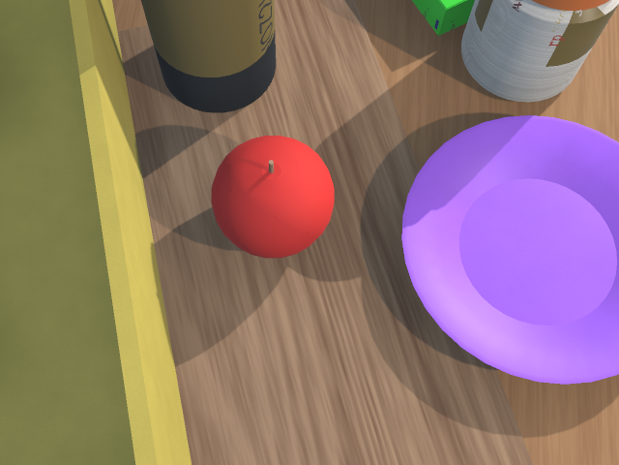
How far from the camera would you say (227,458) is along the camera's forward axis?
0.397 metres

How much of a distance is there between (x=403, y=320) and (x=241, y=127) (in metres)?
0.159

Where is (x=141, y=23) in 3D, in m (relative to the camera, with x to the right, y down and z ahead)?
(-0.114, -0.142, 0.504)

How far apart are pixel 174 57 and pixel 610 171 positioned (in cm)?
26.9

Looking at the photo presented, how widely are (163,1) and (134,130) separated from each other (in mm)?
109

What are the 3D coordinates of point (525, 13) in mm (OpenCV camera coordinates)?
(118, -120, 409)

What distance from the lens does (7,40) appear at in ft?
1.615

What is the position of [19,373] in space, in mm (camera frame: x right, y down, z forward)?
(-160, 78, 409)

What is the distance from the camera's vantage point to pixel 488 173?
0.456 metres

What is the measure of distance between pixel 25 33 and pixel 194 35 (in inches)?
6.25

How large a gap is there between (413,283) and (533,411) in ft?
0.312

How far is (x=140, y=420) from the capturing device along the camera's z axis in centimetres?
28.7

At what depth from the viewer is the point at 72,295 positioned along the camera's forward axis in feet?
1.399

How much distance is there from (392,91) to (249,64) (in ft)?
0.332

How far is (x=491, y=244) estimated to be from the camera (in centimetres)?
44.3

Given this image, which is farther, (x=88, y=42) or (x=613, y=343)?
(x=613, y=343)

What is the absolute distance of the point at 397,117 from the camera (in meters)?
0.479

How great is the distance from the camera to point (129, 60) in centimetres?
49.2

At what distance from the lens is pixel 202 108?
47.5 cm
